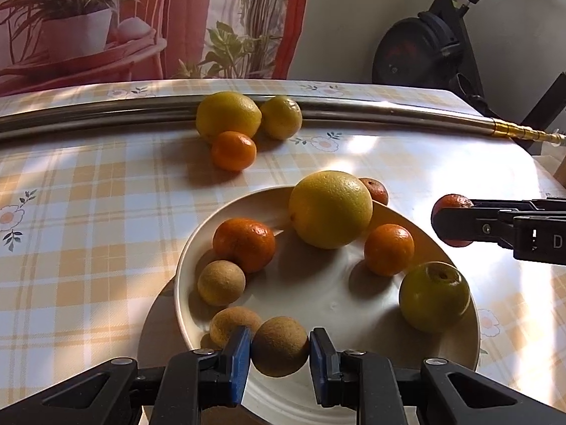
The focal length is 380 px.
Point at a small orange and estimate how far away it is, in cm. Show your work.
Pixel: (233, 151)
Endpoints: (211, 142), (253, 161)
Size in pixels = sqrt((253 - 211)**2 + (161 - 142)**2) = 46 px
Physical size ~ 4.0 cm
Depth = focal length * physical size / size in pixels = 380 * 4.0 / 46 = 33.0 cm
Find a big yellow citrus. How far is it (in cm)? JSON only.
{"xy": [331, 209], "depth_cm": 24.5}
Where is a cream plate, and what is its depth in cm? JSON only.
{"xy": [330, 309], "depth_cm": 24.1}
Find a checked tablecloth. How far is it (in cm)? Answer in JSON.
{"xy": [10, 259], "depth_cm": 22.2}
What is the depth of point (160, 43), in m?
0.691
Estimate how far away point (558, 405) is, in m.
0.210
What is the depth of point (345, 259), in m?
0.273
